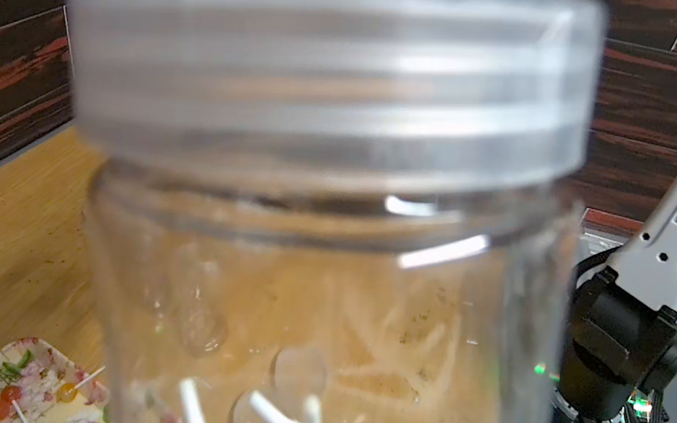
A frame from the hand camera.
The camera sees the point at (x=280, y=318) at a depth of 7.8 cm.
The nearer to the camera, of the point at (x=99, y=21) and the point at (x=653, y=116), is the point at (x=99, y=21).
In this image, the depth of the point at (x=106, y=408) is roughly 40.3 cm.
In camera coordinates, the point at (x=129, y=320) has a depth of 8.0 cm.
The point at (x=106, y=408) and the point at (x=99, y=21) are 41.6 cm apart.
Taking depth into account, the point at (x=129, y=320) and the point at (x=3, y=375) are 42.9 cm apart.
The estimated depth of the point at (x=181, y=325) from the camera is 7.7 cm.
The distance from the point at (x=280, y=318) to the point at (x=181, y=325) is 1.6 cm.
